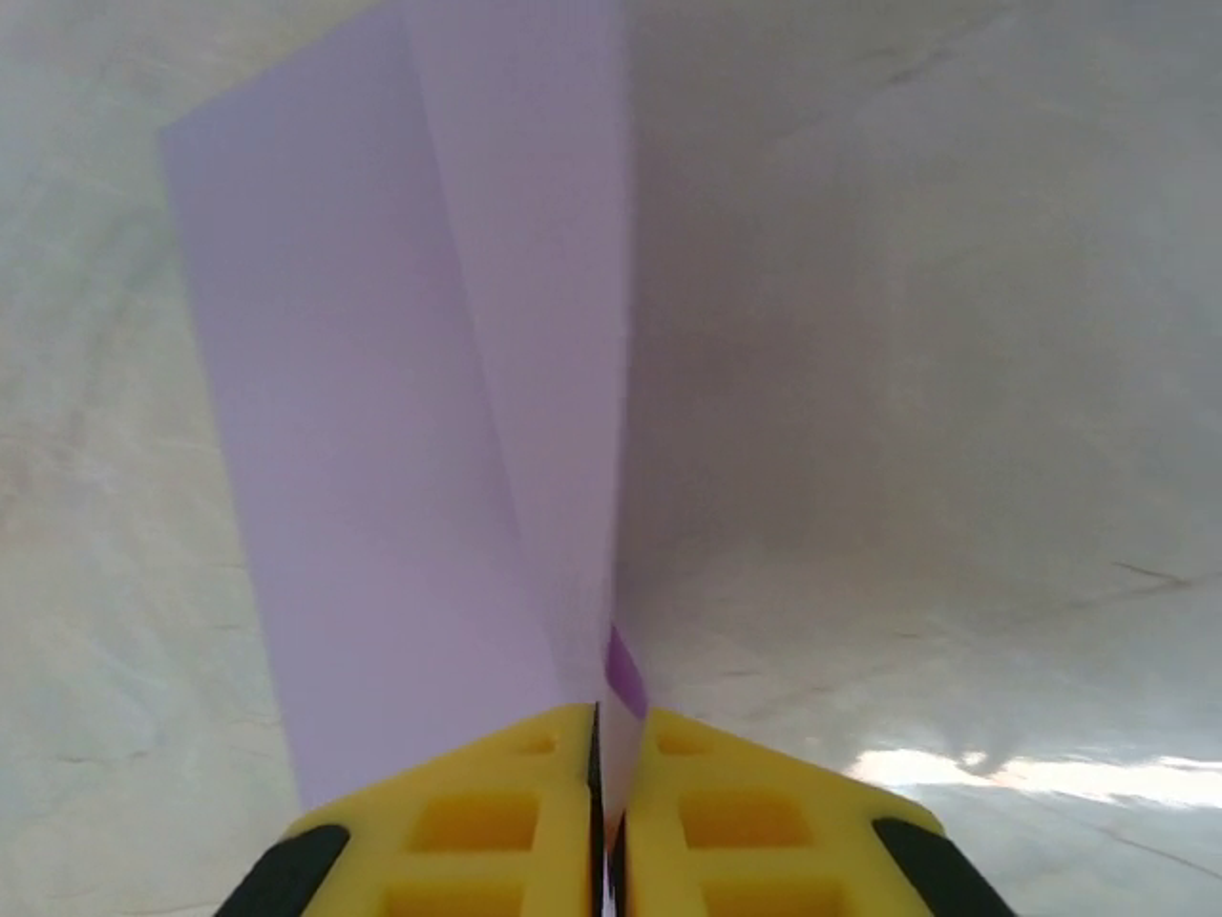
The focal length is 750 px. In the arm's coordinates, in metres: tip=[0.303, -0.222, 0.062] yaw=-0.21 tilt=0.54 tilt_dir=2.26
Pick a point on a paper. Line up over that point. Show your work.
Paper: pixel (401, 209)
Where the gripper would land: (713, 627)
Gap right in the image ≈ -0.065 m
Gap up in the image ≈ 0.078 m
Image right, in the arm's axes = (cos(yaw), sin(yaw)) = (cos(-0.21), sin(-0.21)) = (0.978, -0.208)
Image up, in the arm's axes = (-sin(yaw), cos(yaw)) = (0.208, 0.978)
Move = gap right * image right + gap up * image up = -0.065 * (0.978, -0.208) + 0.078 * (0.208, 0.978) = (-0.047, 0.090) m
Goal = tip + move = (0.303, -0.222) + (-0.047, 0.090) = (0.256, -0.132) m
Length of the move = sqrt((-0.047)^2 + 0.090^2) = 0.102 m
Already lined up (within 0.02 m)? 0.102 >= 0.02, so no
